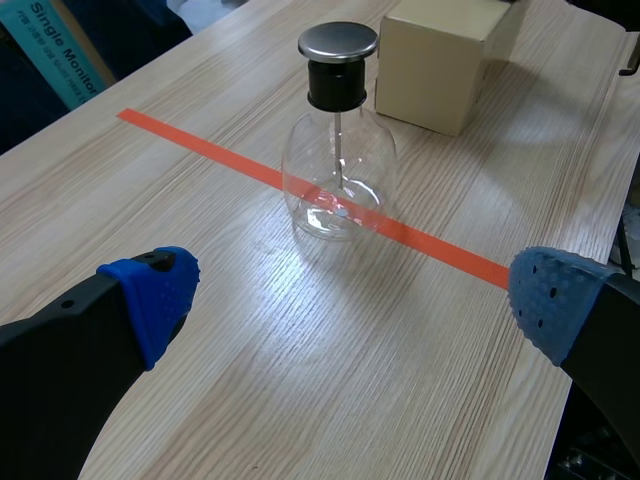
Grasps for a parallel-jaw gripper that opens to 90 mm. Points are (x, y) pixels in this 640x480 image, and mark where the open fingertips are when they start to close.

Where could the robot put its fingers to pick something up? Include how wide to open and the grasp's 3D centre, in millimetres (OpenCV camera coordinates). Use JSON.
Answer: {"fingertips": [[274, 89], [403, 97]], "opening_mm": 85, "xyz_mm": [9, -100, 253]}

